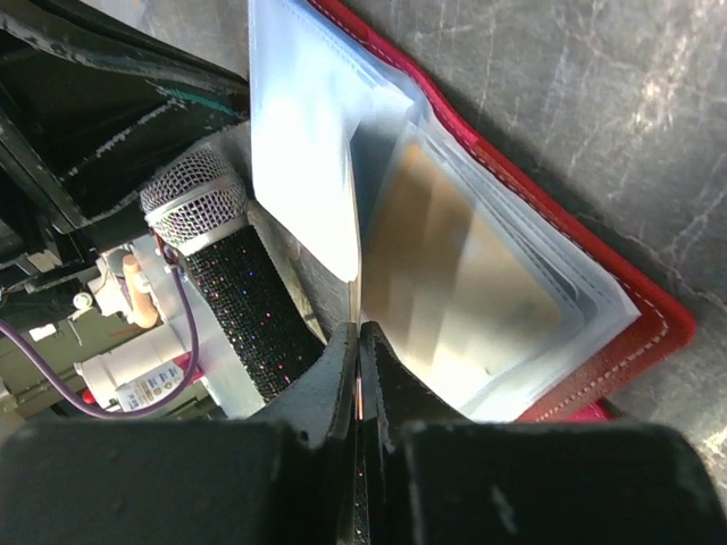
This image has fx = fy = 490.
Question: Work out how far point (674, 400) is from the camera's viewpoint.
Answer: approx. 104 mm

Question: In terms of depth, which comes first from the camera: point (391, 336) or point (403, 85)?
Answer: point (403, 85)

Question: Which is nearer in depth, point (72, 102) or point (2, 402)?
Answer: point (72, 102)

